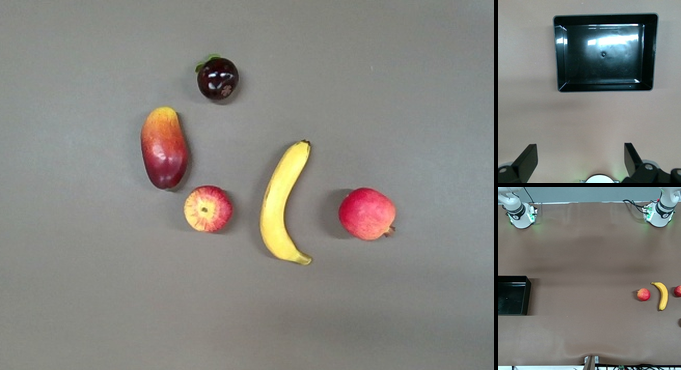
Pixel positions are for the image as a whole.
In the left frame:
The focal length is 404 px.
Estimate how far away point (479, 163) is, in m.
0.616
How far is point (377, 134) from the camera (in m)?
0.620
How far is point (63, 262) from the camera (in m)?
0.670
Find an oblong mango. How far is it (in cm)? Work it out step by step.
Pixel: (164, 148)
Edge pixels: (154, 109), (174, 187)
Size in the image = sqrt((174 - 154)^2 + (187 - 109)^2) = 81 px
Physical size ≈ 11.9 cm
Distance from the camera = focal length * physical size / size in the image = 404 * 11.9 / 81 = 59.4 cm
